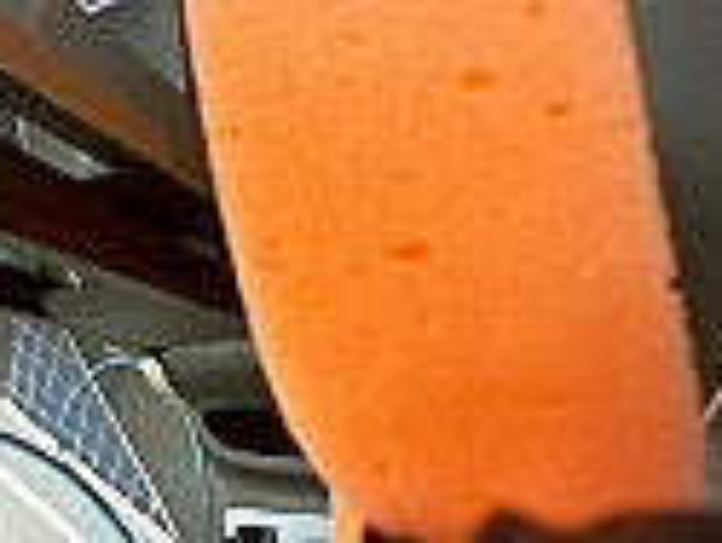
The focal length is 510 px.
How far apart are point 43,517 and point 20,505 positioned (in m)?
0.049

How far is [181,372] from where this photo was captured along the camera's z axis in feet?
1.025

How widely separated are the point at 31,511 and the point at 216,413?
31.01 inches

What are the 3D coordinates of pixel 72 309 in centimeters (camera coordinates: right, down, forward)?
(-13.0, 1.7, 22.2)

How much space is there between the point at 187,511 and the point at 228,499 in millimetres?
49

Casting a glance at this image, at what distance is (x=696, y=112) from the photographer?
276 mm

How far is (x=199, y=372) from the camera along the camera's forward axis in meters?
0.308

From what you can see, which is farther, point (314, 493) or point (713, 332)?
point (314, 493)

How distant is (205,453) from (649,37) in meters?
0.433

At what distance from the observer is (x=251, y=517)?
407 mm

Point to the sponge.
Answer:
(453, 262)

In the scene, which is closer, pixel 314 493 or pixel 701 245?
pixel 701 245

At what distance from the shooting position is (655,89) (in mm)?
283

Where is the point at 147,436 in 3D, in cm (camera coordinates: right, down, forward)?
(-19.6, 15.1, 45.4)

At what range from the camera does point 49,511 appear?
0.924 metres

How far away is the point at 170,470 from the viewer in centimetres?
44.4

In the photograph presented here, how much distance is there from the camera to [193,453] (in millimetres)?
432
